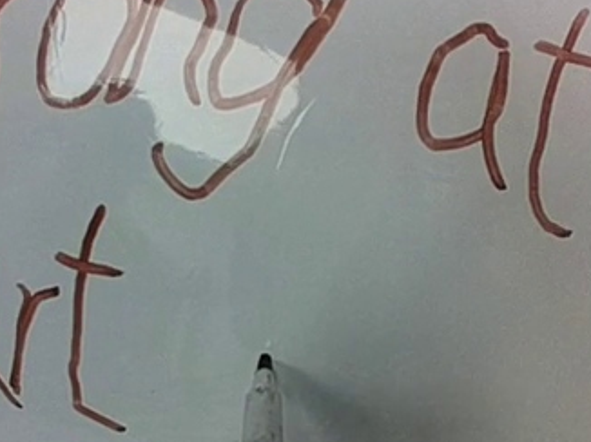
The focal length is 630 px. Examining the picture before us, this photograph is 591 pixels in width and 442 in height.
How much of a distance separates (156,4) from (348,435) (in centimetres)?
11.3

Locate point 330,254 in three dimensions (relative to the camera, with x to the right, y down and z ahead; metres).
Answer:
(0.008, 0.008, 0.140)

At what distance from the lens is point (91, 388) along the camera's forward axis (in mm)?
152

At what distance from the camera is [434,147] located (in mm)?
134

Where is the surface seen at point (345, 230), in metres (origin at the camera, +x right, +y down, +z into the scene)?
(0.011, 0.002, 0.139)

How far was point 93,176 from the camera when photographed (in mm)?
141

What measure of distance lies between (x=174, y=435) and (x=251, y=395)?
0.032 m

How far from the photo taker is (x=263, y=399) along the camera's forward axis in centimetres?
13.2

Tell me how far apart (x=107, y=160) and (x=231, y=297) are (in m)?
0.043

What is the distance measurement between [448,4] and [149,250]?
0.087 m

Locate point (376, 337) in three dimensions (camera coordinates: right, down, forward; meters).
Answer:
(0.019, 0.027, 0.144)

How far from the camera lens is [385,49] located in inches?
5.13

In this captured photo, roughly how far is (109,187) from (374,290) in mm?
66

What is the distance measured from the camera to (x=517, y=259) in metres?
0.138

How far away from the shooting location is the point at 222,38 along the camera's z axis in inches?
5.20

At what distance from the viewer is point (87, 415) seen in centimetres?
15.4

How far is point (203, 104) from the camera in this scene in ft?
0.444
